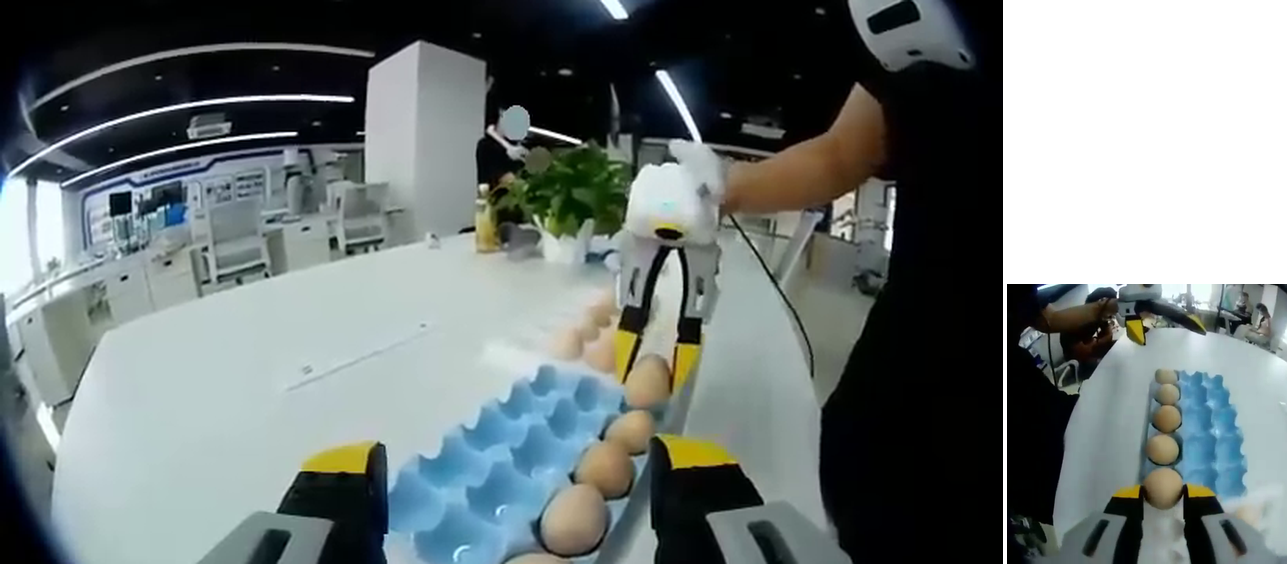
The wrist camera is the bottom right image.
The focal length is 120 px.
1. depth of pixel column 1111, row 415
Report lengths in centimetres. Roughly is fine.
23 centimetres
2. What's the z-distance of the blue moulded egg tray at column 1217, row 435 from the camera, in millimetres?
147 millimetres
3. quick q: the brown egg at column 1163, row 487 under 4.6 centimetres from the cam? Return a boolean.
false
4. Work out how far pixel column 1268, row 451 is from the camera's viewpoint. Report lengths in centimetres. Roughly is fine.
14 centimetres
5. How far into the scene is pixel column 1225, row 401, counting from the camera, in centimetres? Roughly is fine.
19 centimetres
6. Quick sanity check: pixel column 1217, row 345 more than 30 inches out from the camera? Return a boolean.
false
